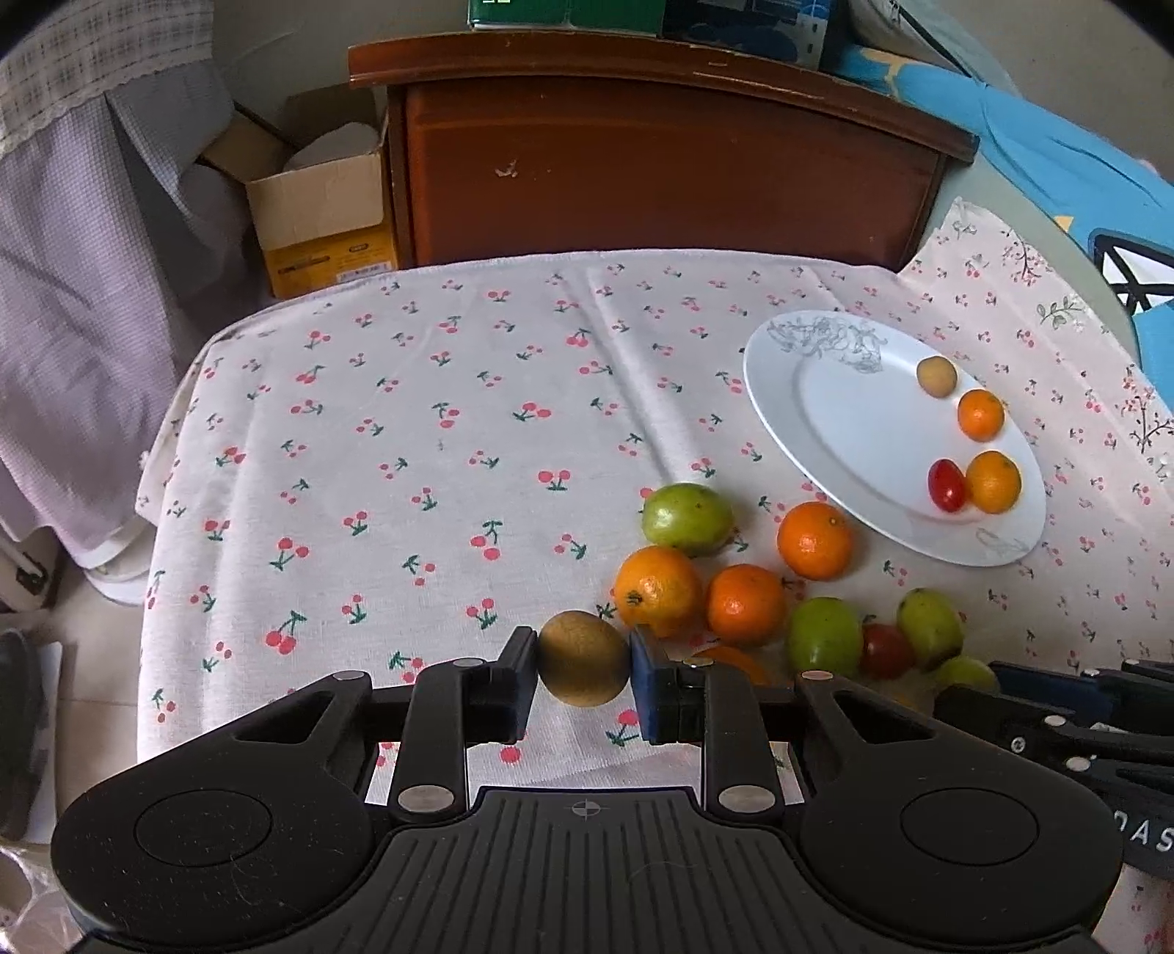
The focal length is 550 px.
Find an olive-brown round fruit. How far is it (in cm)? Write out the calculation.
Pixel: (583, 660)
Edges: (584, 612), (584, 707)
Size in the image = 707 - 612 = 95 px
Actual size ≈ 2.5 cm
Distance from the camera = focal length · actual size / size in the image = 550 · 2.5 / 95 = 14.5 cm
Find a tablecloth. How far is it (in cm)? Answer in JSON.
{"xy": [439, 411], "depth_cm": 25.7}
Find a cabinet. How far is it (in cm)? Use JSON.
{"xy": [659, 169], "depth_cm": 32.1}
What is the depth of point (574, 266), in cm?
35.0
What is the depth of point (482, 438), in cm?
24.8
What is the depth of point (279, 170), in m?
0.450
